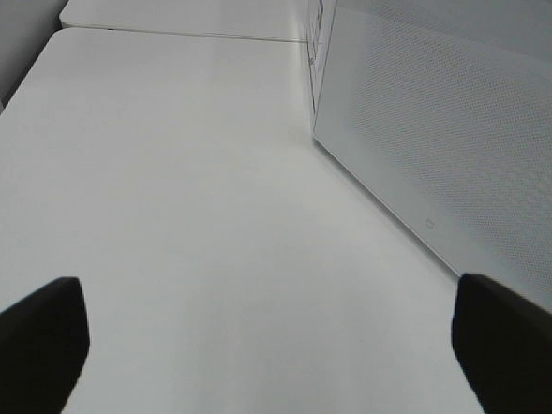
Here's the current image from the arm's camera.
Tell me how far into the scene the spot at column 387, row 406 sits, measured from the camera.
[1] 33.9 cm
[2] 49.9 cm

1

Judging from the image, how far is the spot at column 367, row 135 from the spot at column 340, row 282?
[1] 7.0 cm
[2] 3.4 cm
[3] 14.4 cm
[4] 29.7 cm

3

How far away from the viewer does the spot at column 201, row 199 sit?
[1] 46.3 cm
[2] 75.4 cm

1

